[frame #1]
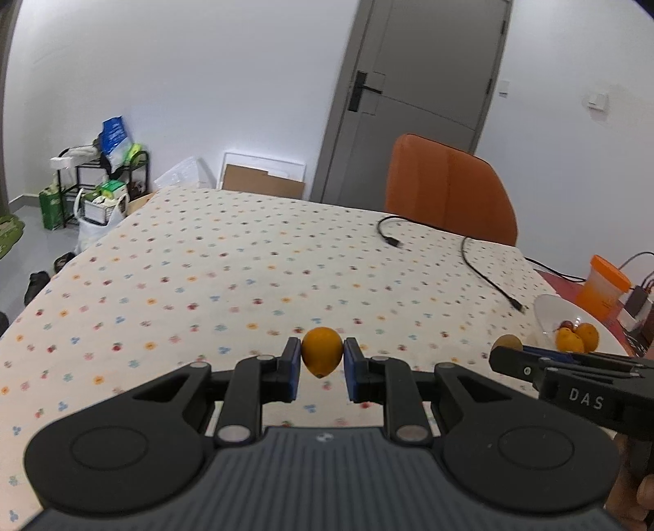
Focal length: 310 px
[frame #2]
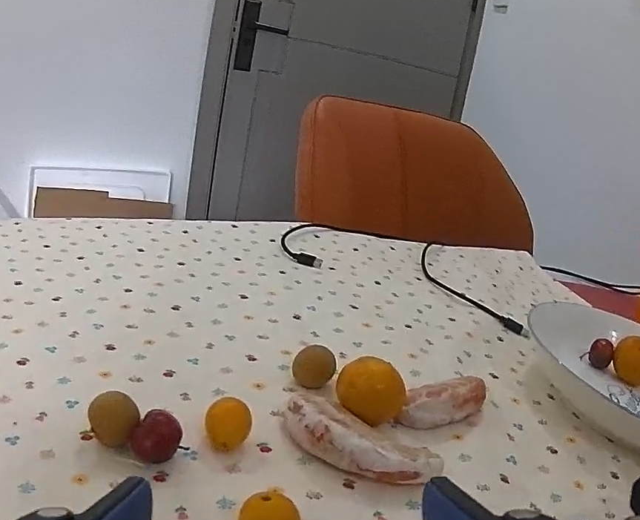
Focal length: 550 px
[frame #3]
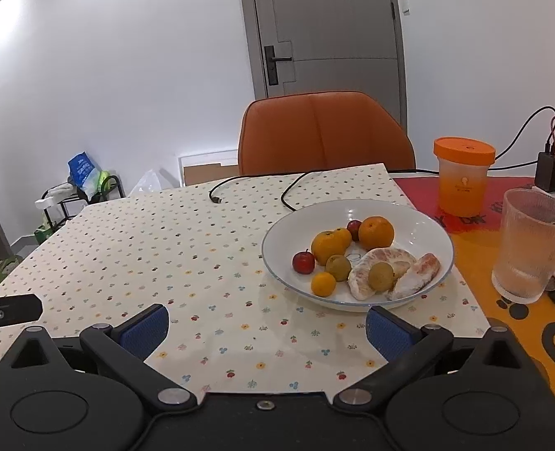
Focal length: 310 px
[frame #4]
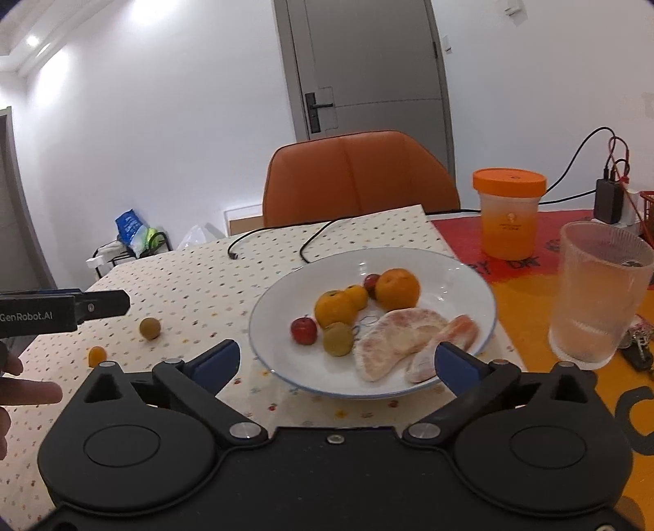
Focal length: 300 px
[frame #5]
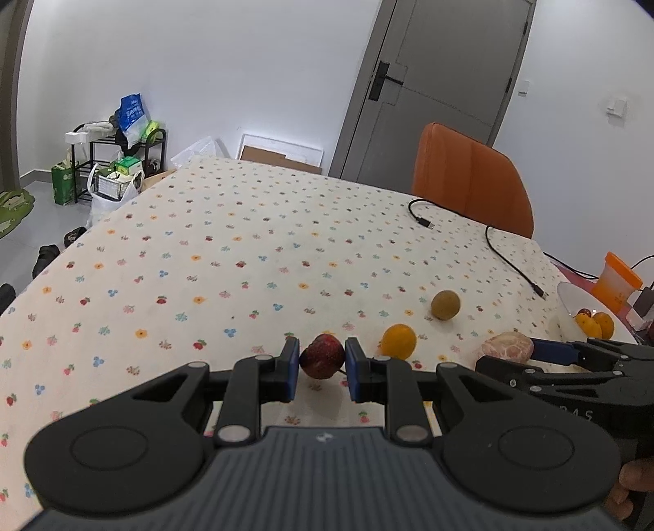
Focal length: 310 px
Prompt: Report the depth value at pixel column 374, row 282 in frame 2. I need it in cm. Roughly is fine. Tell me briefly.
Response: Pixel column 374, row 282 in frame 2 sits about 52 cm away.

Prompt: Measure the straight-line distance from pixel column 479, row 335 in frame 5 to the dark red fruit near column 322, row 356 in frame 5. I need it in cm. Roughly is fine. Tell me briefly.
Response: It comes to 18 cm.

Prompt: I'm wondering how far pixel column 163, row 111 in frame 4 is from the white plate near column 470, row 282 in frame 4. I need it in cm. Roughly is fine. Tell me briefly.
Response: I get 199 cm.

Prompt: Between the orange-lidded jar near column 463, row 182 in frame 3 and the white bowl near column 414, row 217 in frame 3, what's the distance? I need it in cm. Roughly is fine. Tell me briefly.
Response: I get 12 cm.

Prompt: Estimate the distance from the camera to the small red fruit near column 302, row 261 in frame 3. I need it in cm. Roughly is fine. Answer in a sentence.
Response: The camera is 32 cm from the small red fruit near column 302, row 261 in frame 3.

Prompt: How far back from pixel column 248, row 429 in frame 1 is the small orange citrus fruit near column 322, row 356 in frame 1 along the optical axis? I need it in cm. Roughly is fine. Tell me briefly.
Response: It's 8 cm deeper.

